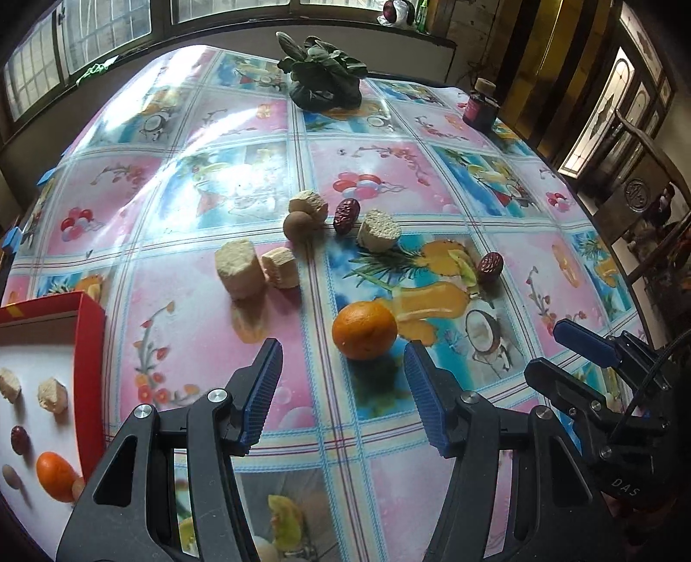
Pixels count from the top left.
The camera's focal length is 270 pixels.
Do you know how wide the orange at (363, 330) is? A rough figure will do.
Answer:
33 mm
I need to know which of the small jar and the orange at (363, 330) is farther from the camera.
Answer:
the small jar
